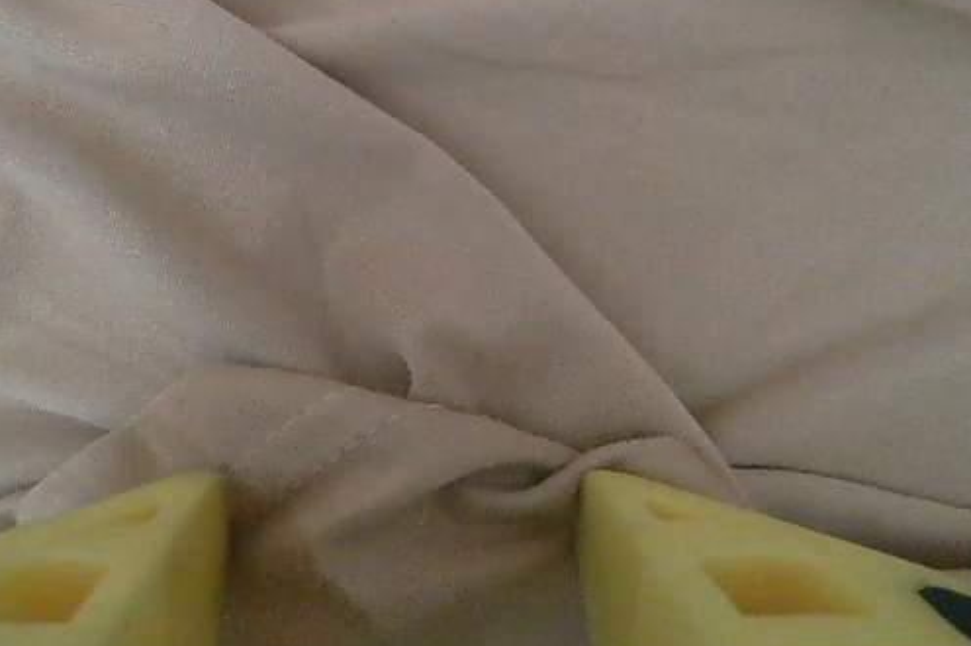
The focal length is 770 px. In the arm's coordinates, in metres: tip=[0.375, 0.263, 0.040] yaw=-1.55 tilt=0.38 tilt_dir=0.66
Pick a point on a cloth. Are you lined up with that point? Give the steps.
Cloth: pixel (402, 143)
Where the gripper would land: (402, 508)
Error right in the picture ≈ -0.004 m
Error up in the picture ≈ 0.044 m
Picture right, in the arm's axes = (cos(yaw), sin(yaw)) = (cos(-1.55), sin(-1.55)) = (0.021, -1.000)
Picture up, in the arm's axes = (-sin(yaw), cos(yaw)) = (1.000, 0.021)
Move = error right × picture right + error up × picture up = -0.004 × (0.021, -1.000) + 0.044 × (1.000, 0.021) = (0.044, 0.005) m
Goal = tip + move = (0.375, 0.263) + (0.044, 0.005) = (0.419, 0.268) m
Length of the move = √(0.044² + 0.005²) = 0.044 m
Lined up (within 0.02 m)? 0.044 ≥ 0.02, so no
